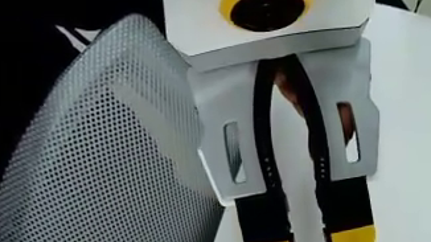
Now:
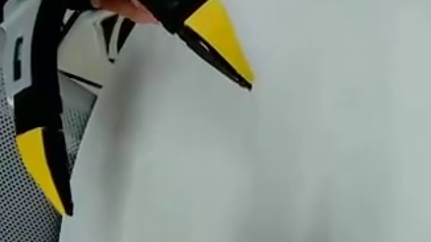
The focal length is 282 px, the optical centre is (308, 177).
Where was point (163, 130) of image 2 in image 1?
hidden
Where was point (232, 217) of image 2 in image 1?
out of view
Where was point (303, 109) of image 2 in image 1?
out of view
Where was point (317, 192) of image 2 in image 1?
out of view
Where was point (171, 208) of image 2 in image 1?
out of view
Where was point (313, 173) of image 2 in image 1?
out of view
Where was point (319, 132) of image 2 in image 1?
out of view
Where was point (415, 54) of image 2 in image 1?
out of view
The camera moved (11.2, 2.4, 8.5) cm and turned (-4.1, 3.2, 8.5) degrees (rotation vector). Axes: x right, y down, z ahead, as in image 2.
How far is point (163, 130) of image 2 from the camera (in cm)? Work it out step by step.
Same point in image 1: hidden, so can't triangulate
Estimated depth ≈ 18.3 cm
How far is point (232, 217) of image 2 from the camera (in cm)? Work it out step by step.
Same point in image 1: out of view, so can't triangulate
Estimated depth ≈ 16.3 cm
